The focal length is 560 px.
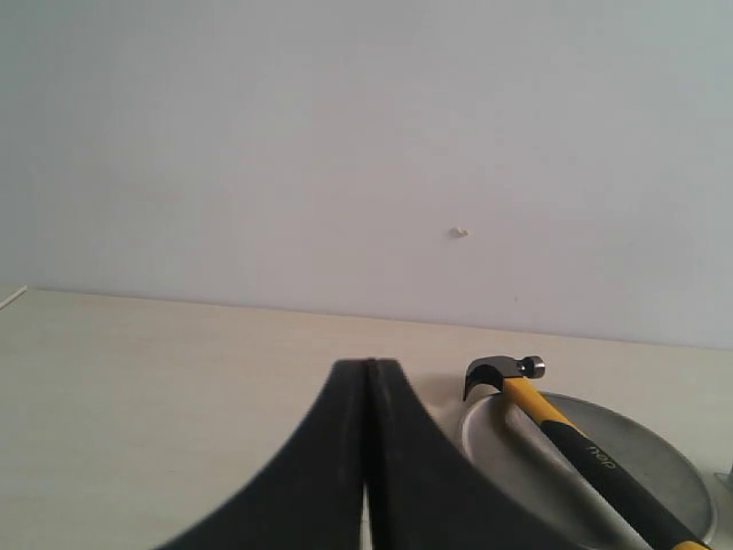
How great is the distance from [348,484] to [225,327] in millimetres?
611

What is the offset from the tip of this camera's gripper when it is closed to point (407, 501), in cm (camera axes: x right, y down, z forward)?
(0.3, -0.2, -5.2)

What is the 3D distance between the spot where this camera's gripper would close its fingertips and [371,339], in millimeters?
553

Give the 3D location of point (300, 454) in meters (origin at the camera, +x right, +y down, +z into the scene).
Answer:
(-0.009, 0.029, 0.079)

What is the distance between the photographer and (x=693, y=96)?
61.9cm

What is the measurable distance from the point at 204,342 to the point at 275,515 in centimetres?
58.5

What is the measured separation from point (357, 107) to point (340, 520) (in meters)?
0.59

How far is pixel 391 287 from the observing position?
70.9cm

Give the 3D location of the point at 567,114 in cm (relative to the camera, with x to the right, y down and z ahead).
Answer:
(22.4, -14.9, 62.5)

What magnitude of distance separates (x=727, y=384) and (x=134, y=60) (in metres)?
0.73

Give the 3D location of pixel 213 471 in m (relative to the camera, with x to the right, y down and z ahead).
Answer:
(-0.115, 0.170, 0.434)

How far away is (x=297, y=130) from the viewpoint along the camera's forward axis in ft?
2.06

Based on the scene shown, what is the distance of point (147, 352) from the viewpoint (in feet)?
1.94

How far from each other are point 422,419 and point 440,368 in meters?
0.55

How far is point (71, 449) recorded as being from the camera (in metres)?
0.44

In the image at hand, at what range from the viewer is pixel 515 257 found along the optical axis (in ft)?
2.28

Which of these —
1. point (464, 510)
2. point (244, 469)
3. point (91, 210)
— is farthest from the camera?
point (91, 210)

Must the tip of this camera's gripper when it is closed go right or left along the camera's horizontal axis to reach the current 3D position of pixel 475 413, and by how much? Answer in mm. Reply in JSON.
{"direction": "right", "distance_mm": 101}

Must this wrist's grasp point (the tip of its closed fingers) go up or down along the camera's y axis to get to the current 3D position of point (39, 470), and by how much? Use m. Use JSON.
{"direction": "down", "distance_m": 0.130}

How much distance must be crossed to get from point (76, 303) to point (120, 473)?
0.32m

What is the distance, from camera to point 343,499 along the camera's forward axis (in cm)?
6.9

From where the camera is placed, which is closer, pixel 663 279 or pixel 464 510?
pixel 464 510

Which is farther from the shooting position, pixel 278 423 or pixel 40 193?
pixel 40 193

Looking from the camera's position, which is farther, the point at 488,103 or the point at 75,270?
the point at 75,270

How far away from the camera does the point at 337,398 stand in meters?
0.10

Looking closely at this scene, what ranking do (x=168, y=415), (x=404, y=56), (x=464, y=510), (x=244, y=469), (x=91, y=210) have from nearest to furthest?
(x=464, y=510) < (x=244, y=469) < (x=168, y=415) < (x=404, y=56) < (x=91, y=210)

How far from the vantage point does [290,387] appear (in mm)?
553
